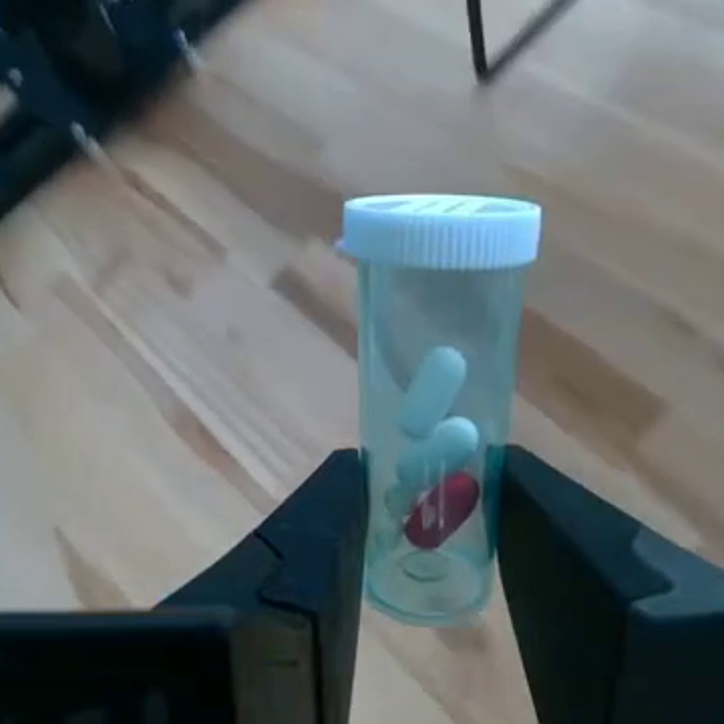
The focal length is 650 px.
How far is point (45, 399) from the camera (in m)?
0.423
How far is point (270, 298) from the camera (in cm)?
41.1
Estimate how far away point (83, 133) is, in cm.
49.4
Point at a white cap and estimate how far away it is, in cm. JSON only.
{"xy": [419, 230], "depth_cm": 8.5}
